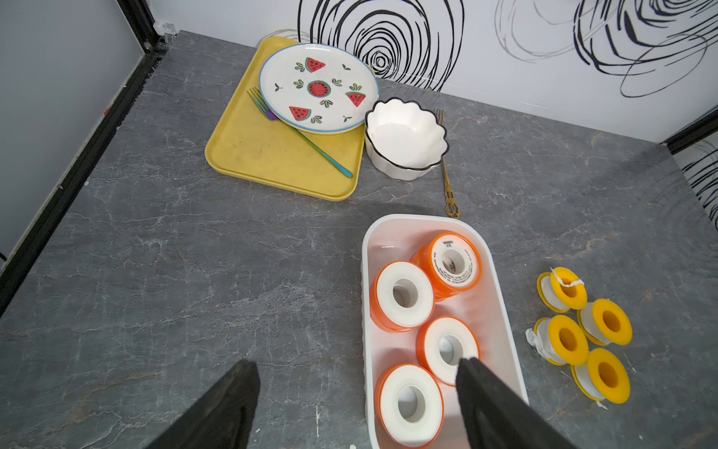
What do the fingertips have to move, sideways, up/down and forward/back, to reach the teal fork at (252, 92)?
6.8 inches left, 3.4 inches up, 15.9 inches forward

Looking at the image, is the labelled orange spool at (450, 260) situated on the gripper's left or right?
right

What lateral correction lines the TCP up with the gold fork at (452, 209)?
6.2 inches right

My fingers need to get to the yellow spool at (602, 371). Left or right, up or down, forward or back, by how much each?
12.9 inches right, 8.8 inches down, 6.0 inches forward

